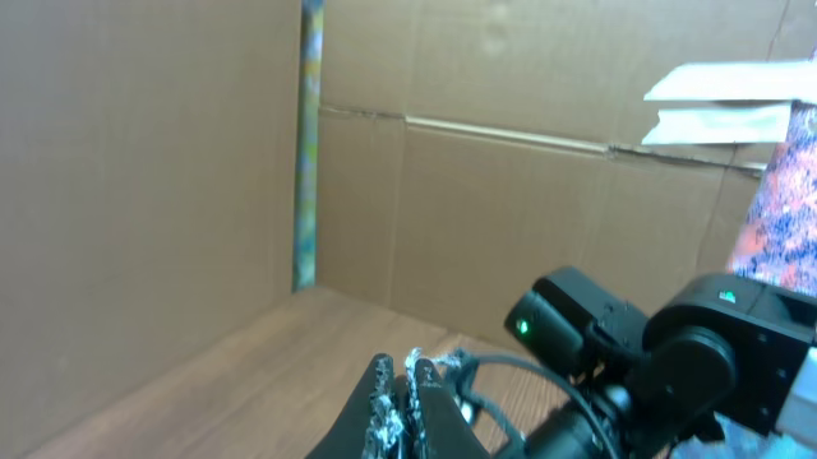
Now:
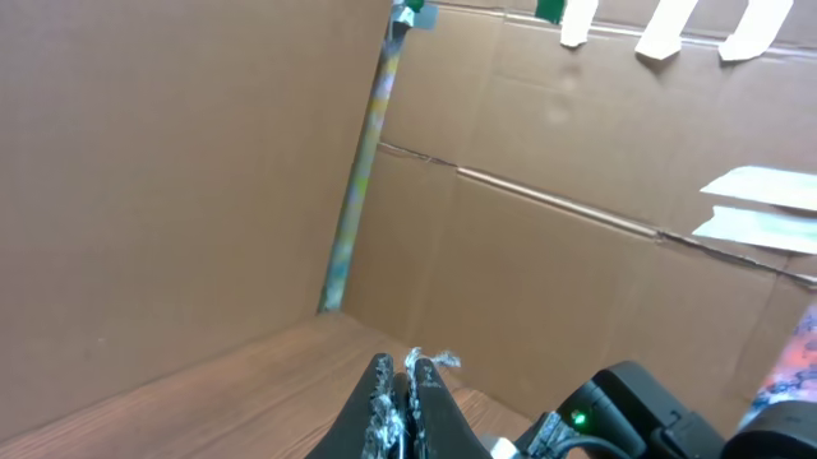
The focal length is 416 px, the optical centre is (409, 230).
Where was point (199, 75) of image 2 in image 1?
[100, 61]
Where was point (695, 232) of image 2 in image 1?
[643, 141]
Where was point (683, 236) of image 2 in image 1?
[634, 147]
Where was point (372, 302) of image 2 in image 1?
[345, 271]
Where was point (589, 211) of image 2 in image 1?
[540, 138]
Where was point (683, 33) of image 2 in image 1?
out of view
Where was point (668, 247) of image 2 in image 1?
[620, 161]
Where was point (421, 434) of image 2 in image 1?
on the gripper
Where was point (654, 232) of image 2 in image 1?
[605, 149]
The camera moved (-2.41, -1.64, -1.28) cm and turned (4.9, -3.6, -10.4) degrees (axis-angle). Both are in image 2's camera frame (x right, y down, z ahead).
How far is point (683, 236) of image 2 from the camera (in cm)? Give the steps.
Match in image 1: (634, 147)
Lens distortion: small
With the camera's turn undone = (634, 147) rotated by (-4.9, 3.6, 10.4) degrees = (675, 226)
Disparity in y = 226 - 236 = -10 px
Pixels from centre = 226 - 230 = -4 px
Depth = (focal length × move down - pixels from centre × move ahead) / disparity = (416 × (-1.64) - (-4) × (-1.28)) / (-10) = (-682.24 - 5.12) / (-10) = -687.36 / (-10) = 68.7 cm
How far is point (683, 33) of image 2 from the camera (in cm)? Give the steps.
Match in image 1: out of view, so can't triangulate
Depth ≈ 64.8 cm
